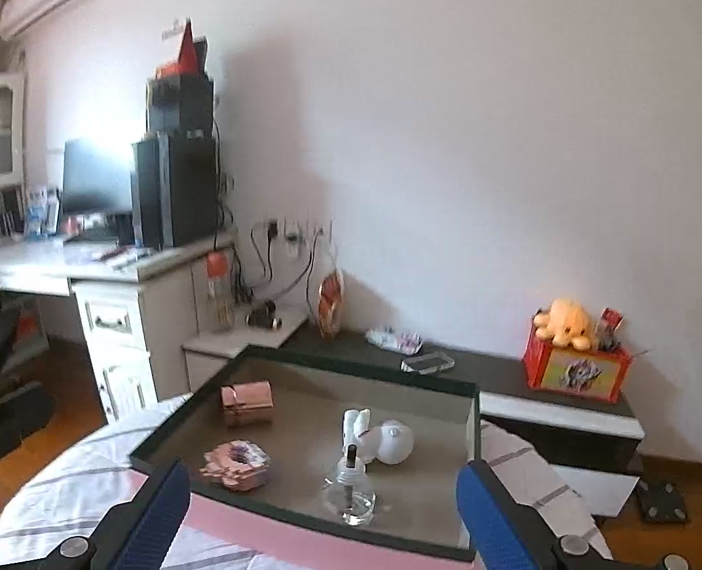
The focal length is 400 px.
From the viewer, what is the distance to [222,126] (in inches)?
53.69

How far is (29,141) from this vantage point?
5.327 feet

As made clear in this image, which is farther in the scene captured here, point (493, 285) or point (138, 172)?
point (493, 285)

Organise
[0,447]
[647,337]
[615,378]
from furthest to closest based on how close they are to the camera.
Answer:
[647,337] > [615,378] > [0,447]

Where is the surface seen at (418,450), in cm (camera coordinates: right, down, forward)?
(7.1, 16.5, 38.0)

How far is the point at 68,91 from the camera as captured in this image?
149.2 centimetres

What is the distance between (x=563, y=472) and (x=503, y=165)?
0.938 metres

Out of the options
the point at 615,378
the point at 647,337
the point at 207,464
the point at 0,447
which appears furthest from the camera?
the point at 647,337

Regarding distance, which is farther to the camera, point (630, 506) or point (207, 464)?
point (630, 506)

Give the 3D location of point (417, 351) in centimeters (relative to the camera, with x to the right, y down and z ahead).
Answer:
(21.6, 21.2, 128.6)

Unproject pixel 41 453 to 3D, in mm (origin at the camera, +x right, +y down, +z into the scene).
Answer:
(-1200, 596, 1121)

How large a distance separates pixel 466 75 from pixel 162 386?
1360 millimetres

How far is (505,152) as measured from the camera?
1.170 m

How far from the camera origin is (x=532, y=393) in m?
1.087

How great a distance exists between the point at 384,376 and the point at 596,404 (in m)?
0.970

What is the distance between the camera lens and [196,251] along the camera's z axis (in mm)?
1221

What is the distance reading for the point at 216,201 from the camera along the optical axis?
1.357m

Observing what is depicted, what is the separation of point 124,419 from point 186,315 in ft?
2.778

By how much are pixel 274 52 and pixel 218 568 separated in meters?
1.474

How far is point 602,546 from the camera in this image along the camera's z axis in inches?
10.04

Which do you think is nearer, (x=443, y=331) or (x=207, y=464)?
(x=207, y=464)

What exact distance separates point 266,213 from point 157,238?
1.317 feet

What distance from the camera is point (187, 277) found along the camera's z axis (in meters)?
1.184
